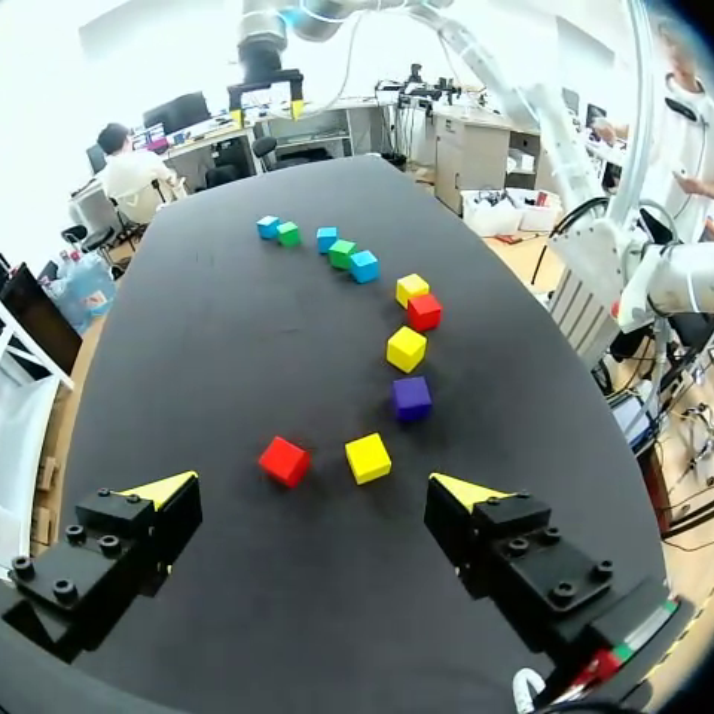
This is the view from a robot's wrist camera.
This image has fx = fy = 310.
To grasp the yellow cube seen at (368, 457), the gripper must open about 3.2 centimetres.
Relative to the camera, the red cube seen at (286, 461) sits at a depth of 25.4 centimetres.
As the crow flies, the red cube seen at (286, 461) to the small light blue cube seen at (365, 267) is 27.3 centimetres.
In this photo, of the yellow cube seen at (368, 457) and the small light blue cube seen at (365, 267), the more distant one is the small light blue cube.
